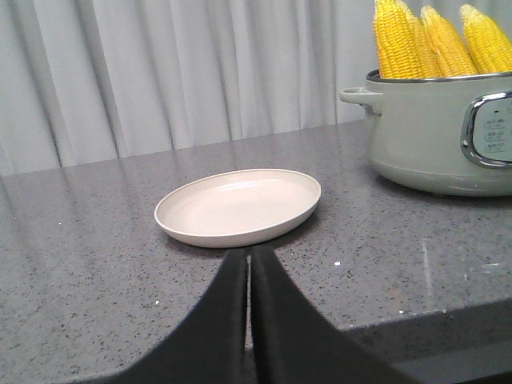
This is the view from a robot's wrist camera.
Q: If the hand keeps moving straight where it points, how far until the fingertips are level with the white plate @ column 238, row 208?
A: 34.5 centimeters
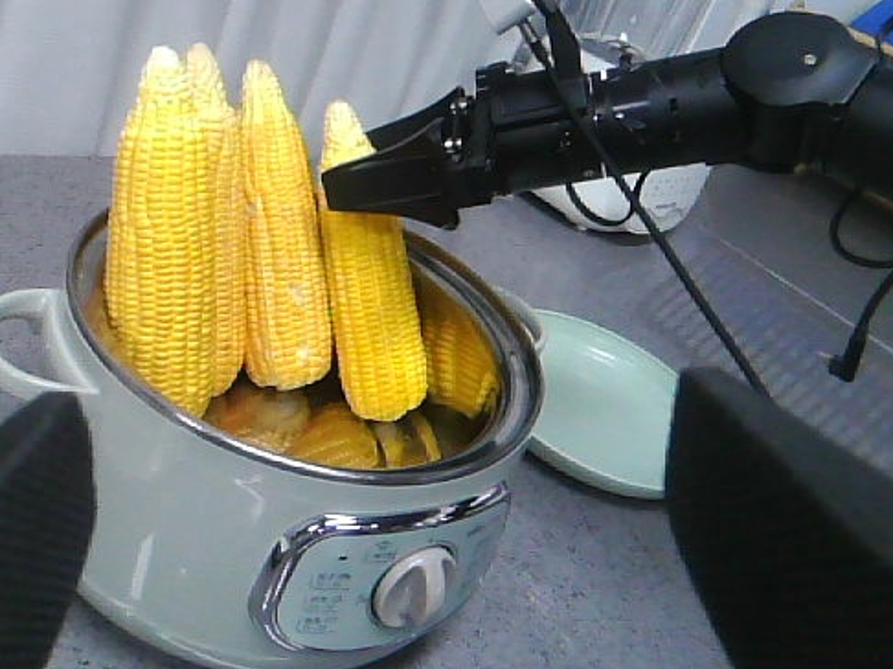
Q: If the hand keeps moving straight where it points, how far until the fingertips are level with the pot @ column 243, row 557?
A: 18.6 centimeters
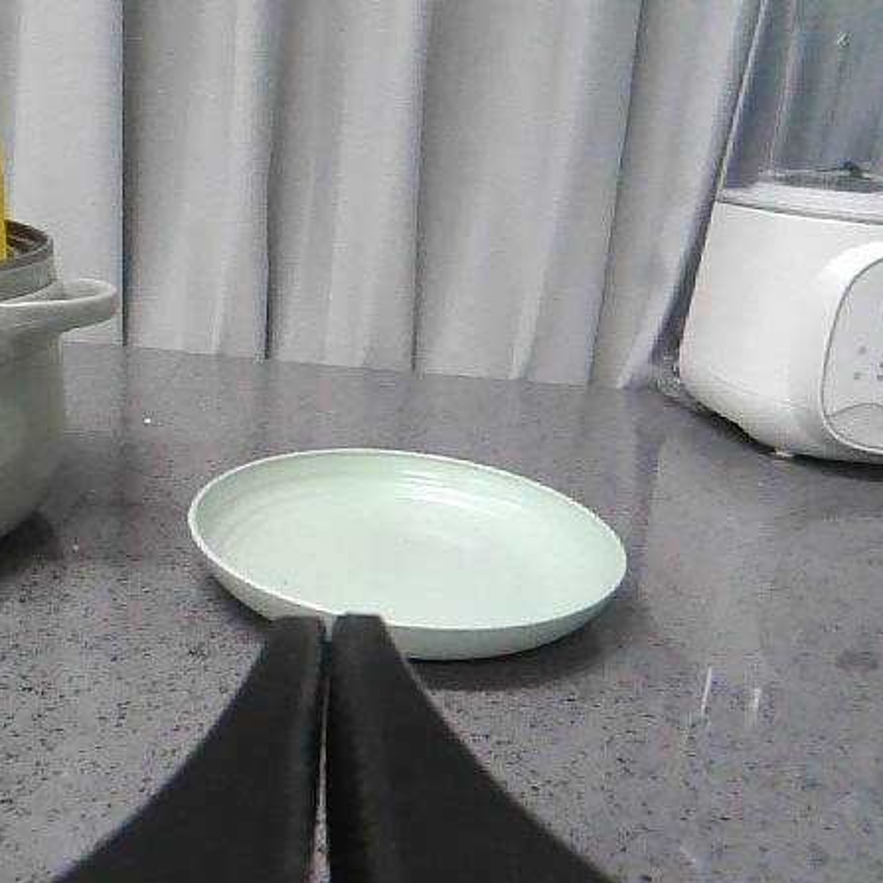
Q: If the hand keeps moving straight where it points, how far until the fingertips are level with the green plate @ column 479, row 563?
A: 31.7 centimeters
